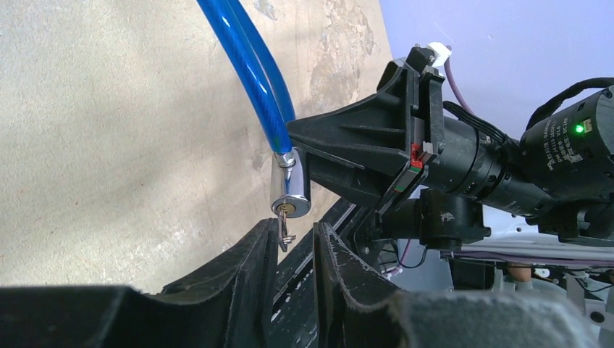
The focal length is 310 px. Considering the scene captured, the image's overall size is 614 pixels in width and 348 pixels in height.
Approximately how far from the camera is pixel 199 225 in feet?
0.824

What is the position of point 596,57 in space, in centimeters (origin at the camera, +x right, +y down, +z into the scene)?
(46.7, -19.4, 50.4)

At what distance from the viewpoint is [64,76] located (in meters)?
0.186

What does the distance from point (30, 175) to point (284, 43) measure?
0.887 feet

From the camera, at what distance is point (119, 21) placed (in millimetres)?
213

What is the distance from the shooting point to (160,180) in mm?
228

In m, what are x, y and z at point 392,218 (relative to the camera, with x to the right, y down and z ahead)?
(0.120, 0.063, 0.466)

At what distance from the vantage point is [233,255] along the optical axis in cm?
9.6

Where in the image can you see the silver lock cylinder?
(289, 185)

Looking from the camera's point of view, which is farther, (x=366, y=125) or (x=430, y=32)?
(x=430, y=32)

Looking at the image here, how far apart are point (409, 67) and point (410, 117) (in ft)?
0.297

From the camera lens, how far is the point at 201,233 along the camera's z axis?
0.252 m

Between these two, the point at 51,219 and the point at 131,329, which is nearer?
the point at 131,329

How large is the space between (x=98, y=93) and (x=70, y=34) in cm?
3.7

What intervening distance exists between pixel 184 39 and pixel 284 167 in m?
0.153

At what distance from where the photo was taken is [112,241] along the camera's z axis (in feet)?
0.655

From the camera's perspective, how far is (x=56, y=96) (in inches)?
7.14

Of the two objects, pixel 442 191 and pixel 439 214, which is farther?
pixel 439 214
